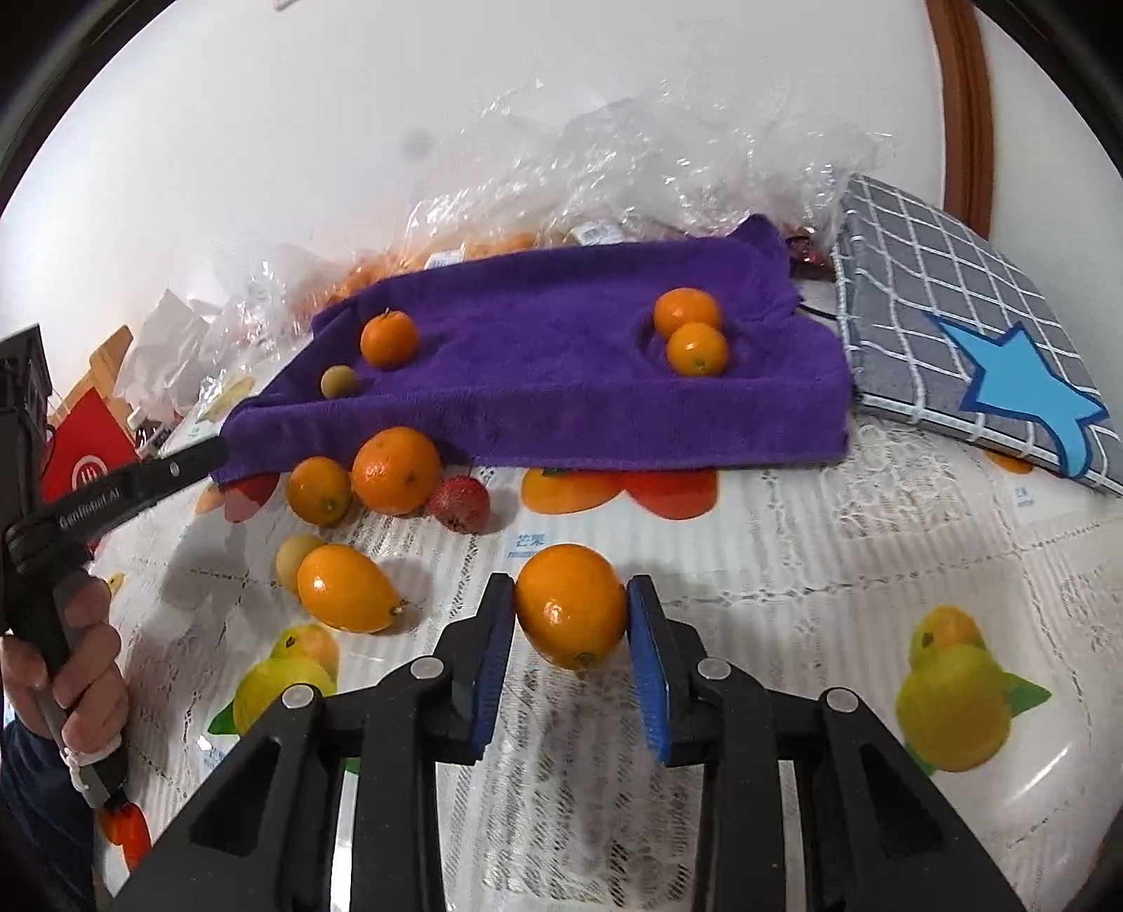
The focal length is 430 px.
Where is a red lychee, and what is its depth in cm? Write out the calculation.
Pixel: (460, 502)
Edges: (458, 476), (458, 532)
Span in pixels = 532 − 476 = 56 px
Physical span ≈ 2.2 cm
Depth = focal length × physical span / span in pixels = 430 × 2.2 / 56 = 16.9 cm
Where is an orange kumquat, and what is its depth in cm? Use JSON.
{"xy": [570, 604], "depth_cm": 10.7}
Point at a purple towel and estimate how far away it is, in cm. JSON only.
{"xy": [562, 364], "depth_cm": 24.7}
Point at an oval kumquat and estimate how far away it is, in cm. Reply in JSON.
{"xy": [346, 588], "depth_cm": 13.4}
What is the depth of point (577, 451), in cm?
18.2
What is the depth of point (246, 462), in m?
0.23
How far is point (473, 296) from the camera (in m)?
0.34
